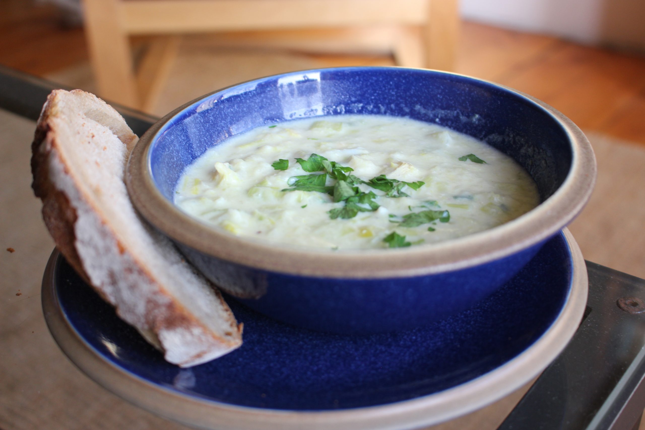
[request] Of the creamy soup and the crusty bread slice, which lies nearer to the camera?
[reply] the crusty bread slice
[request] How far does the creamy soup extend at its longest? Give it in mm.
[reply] 152 millimeters
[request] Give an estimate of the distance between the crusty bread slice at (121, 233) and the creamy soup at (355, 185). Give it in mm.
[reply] 106 millimeters
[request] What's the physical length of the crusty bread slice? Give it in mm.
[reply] 107 millimeters
